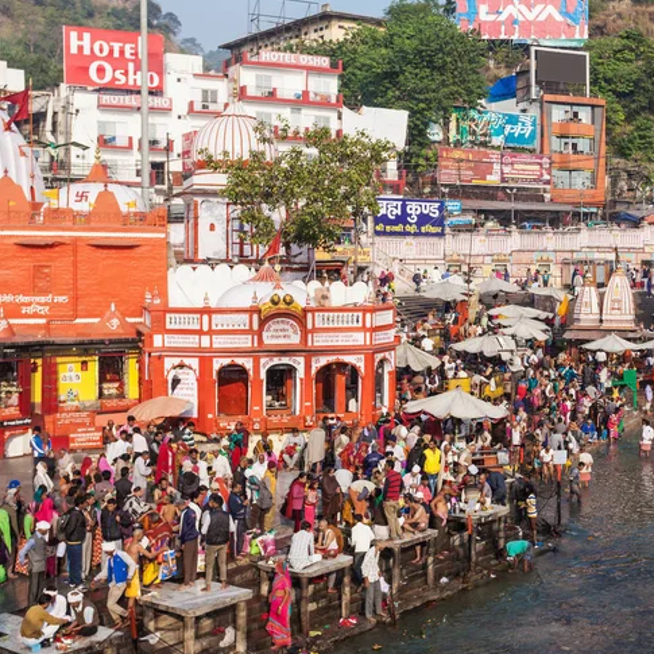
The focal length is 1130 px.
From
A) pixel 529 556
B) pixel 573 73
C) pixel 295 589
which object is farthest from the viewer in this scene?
pixel 573 73

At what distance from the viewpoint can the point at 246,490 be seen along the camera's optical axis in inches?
829

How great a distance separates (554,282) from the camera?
55799 millimetres

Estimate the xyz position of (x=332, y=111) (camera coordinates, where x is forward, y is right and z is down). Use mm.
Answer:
(67364, 324, -12939)

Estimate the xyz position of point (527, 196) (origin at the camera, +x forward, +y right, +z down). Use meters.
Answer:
(69.22, 12.33, -8.03)

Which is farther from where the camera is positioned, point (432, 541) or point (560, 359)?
point (560, 359)

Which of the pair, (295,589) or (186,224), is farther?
(186,224)

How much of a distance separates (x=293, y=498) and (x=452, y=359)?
17.4 m

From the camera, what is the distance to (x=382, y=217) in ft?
171

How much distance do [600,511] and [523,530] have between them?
342cm

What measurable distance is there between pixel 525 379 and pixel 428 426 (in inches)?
290

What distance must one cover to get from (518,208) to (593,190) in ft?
26.9

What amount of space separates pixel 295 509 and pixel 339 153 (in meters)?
22.4

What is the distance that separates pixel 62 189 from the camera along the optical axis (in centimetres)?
3784

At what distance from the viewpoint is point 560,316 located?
4514 cm

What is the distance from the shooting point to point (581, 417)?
34.4 meters

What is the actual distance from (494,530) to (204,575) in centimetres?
719

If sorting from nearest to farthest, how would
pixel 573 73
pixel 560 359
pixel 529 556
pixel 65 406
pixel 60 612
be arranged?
pixel 60 612, pixel 529 556, pixel 65 406, pixel 560 359, pixel 573 73

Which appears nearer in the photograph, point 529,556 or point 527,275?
point 529,556

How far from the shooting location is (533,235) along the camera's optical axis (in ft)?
183

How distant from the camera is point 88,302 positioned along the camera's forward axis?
31.7m

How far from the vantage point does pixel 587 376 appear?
1504 inches

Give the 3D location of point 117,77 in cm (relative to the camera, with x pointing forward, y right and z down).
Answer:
(6723, -1255, -1499)
